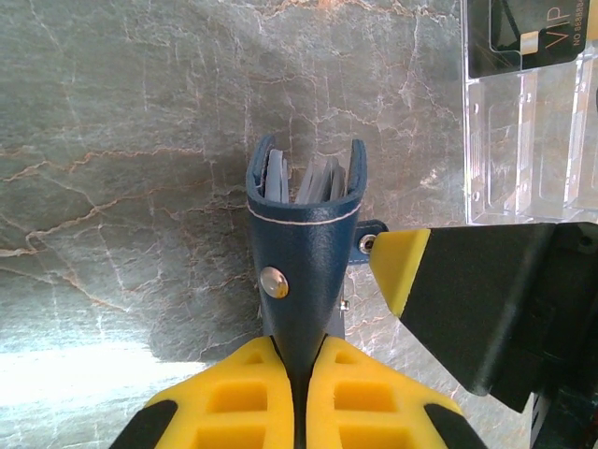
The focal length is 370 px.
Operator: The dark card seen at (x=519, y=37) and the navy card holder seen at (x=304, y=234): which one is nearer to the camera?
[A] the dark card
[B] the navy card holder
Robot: [B] the navy card holder
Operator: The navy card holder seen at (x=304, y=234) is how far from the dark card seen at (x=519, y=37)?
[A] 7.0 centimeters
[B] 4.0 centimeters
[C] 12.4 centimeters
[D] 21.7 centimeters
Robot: [D] 21.7 centimeters
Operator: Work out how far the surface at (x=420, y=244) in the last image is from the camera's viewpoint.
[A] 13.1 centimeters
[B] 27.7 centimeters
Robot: [A] 13.1 centimeters
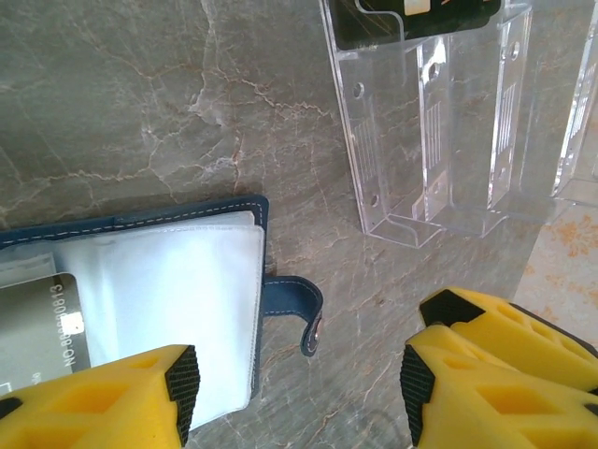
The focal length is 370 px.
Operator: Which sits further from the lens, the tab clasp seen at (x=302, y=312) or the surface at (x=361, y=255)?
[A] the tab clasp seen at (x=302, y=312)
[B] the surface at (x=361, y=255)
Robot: [B] the surface at (x=361, y=255)
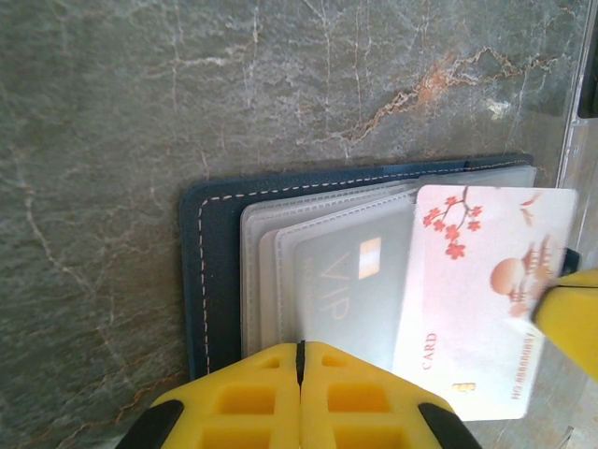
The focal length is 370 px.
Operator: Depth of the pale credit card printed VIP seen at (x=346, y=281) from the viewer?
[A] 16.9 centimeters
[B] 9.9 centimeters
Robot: [B] 9.9 centimeters
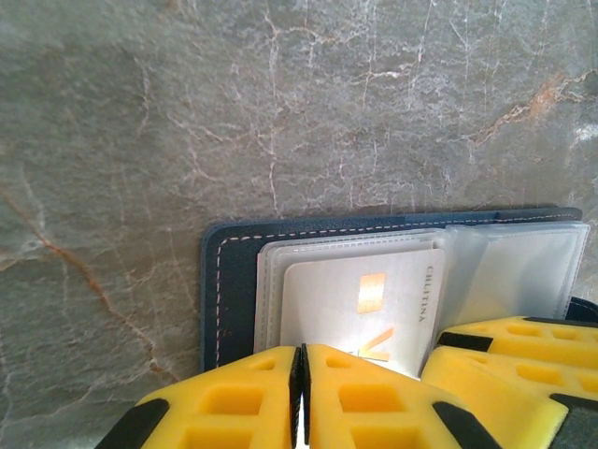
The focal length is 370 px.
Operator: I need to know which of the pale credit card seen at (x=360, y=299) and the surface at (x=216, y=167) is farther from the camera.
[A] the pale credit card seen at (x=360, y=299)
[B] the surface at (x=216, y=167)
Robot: [A] the pale credit card seen at (x=360, y=299)
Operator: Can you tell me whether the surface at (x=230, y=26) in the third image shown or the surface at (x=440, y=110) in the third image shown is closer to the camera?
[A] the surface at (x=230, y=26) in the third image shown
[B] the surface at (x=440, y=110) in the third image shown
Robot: [A] the surface at (x=230, y=26) in the third image shown
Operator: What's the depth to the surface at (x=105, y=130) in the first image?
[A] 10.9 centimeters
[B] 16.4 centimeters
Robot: [A] 10.9 centimeters
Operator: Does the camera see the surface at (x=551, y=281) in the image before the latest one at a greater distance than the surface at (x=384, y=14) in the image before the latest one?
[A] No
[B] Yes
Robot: [B] Yes
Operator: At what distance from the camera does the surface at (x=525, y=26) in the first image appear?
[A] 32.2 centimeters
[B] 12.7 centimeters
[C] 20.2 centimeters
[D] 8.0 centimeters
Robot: [C] 20.2 centimeters
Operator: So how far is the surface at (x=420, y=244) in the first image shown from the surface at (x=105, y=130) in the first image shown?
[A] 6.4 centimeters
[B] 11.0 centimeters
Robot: [B] 11.0 centimeters
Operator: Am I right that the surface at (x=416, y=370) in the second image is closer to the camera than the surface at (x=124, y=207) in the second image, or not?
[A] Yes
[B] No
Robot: [A] Yes
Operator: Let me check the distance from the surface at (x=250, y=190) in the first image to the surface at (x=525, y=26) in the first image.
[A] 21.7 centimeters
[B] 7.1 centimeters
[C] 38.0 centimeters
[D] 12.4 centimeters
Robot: [A] 21.7 centimeters
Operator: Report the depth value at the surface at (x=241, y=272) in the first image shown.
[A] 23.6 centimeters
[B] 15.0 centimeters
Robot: [B] 15.0 centimeters
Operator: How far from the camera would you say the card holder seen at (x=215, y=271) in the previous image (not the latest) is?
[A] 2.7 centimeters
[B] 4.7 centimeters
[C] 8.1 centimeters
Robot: [C] 8.1 centimeters
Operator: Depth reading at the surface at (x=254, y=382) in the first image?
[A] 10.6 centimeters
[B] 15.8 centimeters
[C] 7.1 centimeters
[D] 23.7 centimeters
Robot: [C] 7.1 centimeters
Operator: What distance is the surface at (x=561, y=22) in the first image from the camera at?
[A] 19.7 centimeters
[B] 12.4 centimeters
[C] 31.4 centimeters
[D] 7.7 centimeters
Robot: [A] 19.7 centimeters
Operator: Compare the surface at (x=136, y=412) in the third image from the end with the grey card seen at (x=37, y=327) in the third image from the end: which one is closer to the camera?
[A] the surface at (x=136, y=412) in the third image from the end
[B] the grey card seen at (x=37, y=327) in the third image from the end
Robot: [A] the surface at (x=136, y=412) in the third image from the end
